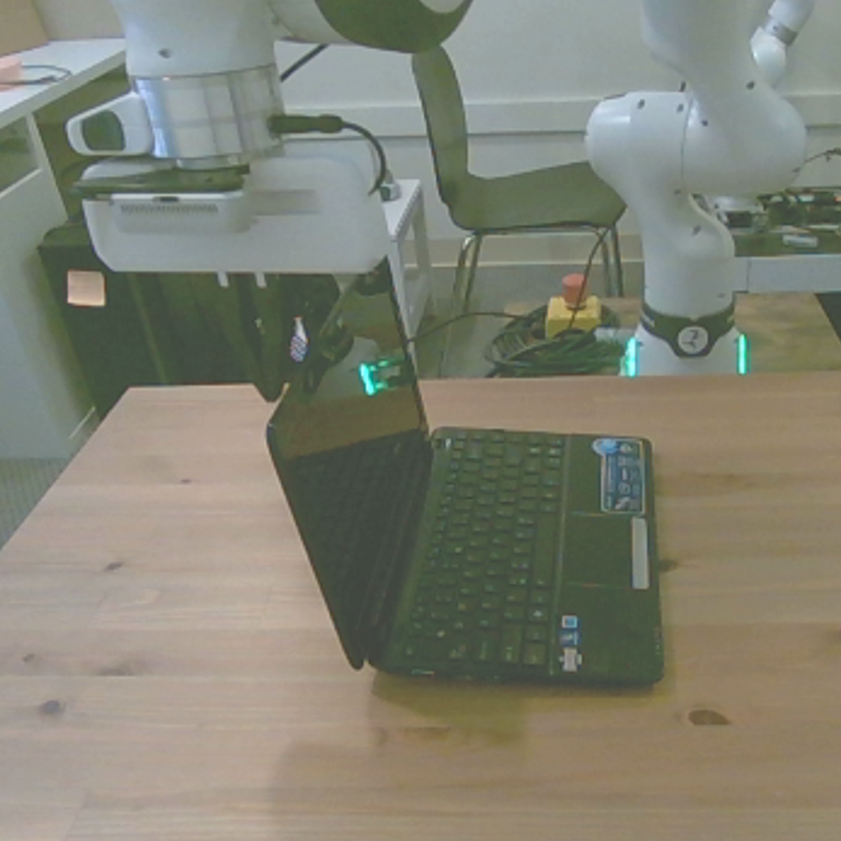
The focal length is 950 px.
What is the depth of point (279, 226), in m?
0.605
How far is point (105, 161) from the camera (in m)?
0.597
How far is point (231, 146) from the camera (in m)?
0.570
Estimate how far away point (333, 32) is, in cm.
57.8
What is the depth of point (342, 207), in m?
0.591
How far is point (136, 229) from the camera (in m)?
0.626
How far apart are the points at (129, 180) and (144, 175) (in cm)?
1.4
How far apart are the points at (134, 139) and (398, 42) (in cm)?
17.1
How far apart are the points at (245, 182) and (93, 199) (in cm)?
10.8
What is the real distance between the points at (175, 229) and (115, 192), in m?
0.045
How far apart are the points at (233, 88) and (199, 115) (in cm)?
2.5
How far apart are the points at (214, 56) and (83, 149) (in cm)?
11.4
